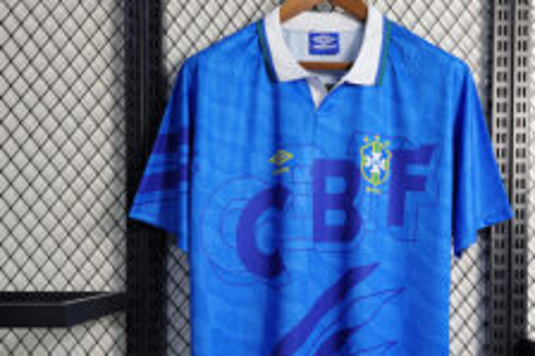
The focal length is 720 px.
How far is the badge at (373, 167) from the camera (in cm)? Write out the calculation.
Endpoints: (375, 135), (375, 192)
Actual size ~ 8.6 cm
Apparent size = 192 - 135 = 57 px
Depth = focal length * actual size / apparent size = 720 * 8.6 / 57 = 108.6 cm
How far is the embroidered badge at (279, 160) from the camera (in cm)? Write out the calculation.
Endpoints: (280, 149), (280, 174)
Actual size ~ 3.8 cm
Apparent size = 174 - 149 = 25 px
Depth = focal length * actual size / apparent size = 720 * 3.8 / 25 = 109.4 cm
